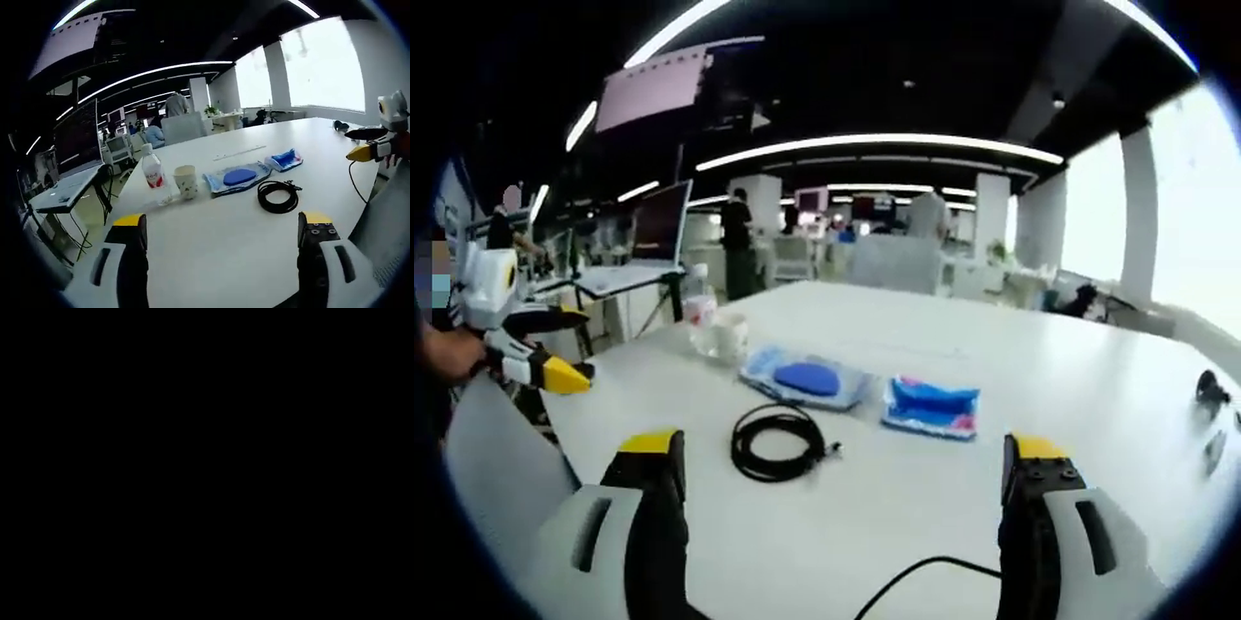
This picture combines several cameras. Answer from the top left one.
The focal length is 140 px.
What would you say the width of the paper cup near column 185, row 181 is? I need it in centimetres. A rough figure will do.
Roughly 6 cm.
Compute the norm of the vector from the paper cup near column 185, row 181 to the white table near column 211, row 247. I need it in centimetres. A rough figure will do.
~18 cm
How far off is the blue tissue pack near column 285, row 159 from whoever took this picture? I need it in centimetres. A rough figure will do.
About 46 cm.
I'm curious how long the paper cup near column 185, row 181 is. I need it in centimetres. A rough figure will do.
It measures roughly 10 cm.
What distance is the white table near column 211, row 247 from the camera at? I need it in centimetres. A rough figure will do.
About 21 cm from the camera.
